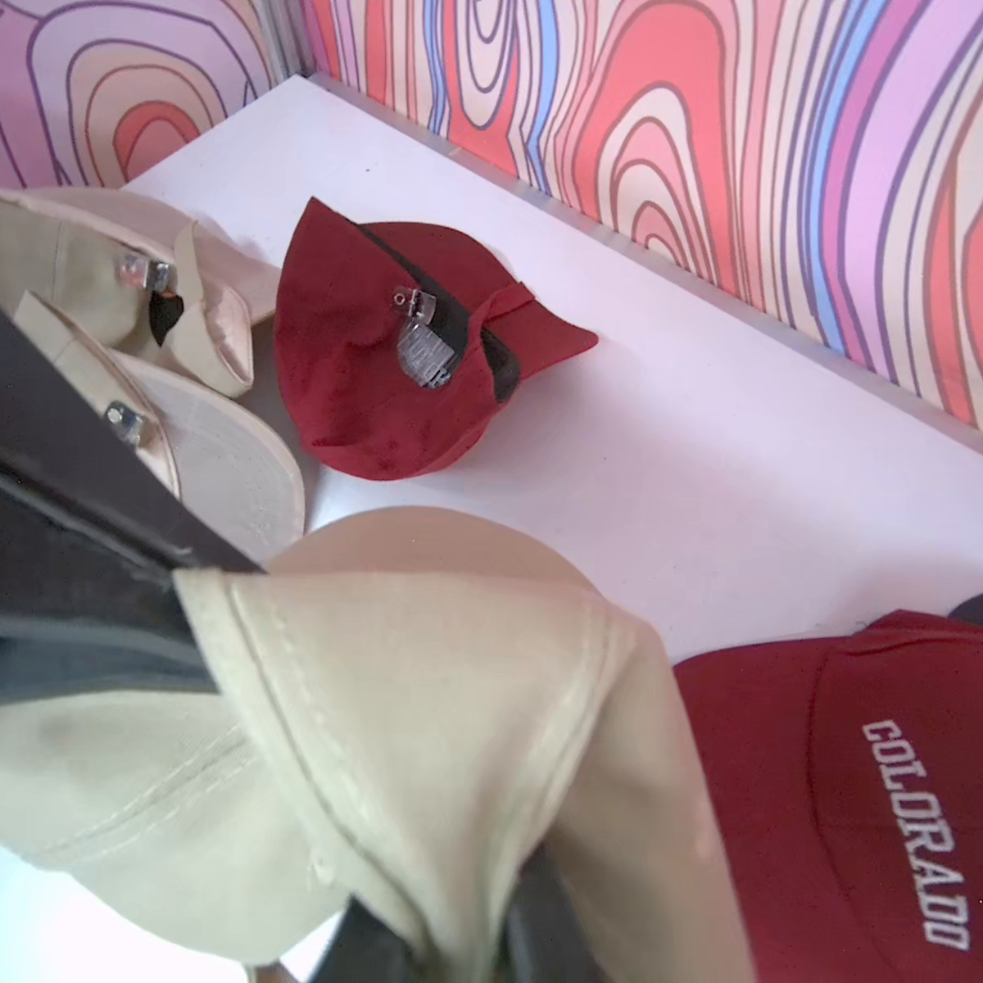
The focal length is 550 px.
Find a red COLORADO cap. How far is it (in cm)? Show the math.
Position in the image: (416, 332)
Edges: (285, 260), (487, 422)
Apparent span = √((487 − 285)² + (422 − 260)²) = 259 px
True span ≈ 17.8 cm
Distance from the camera = focal length × true span ÷ apparent span = 550 × 17.8 ÷ 259 = 37.8 cm
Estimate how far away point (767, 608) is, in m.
0.342
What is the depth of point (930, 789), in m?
0.232
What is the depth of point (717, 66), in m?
0.384
